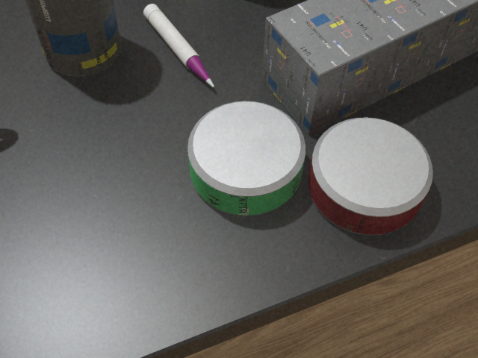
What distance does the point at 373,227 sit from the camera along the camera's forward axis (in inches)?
16.31

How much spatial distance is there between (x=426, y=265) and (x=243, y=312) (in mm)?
1021

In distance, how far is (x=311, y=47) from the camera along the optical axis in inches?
17.04

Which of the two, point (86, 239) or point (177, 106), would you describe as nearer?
point (86, 239)

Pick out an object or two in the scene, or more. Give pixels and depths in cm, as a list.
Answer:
- can [369,175]: 41.4 cm

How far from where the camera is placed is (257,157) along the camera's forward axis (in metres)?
0.42

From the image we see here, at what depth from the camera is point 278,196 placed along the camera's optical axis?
0.42m

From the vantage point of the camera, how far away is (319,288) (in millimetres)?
406

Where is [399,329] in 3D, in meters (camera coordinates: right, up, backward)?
(0.334, -0.312, -1.244)

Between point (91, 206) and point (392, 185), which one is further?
point (91, 206)

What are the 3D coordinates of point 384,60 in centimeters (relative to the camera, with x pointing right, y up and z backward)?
(10.9, 9.0, -45.1)

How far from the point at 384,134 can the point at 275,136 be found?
7.9 centimetres

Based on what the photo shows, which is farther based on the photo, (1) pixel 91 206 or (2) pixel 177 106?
(2) pixel 177 106

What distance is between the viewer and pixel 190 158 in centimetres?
42.4

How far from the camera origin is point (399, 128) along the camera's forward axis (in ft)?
1.43

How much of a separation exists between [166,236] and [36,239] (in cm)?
9.2

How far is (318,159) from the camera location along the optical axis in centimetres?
42.1

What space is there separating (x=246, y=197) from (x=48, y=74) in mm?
220
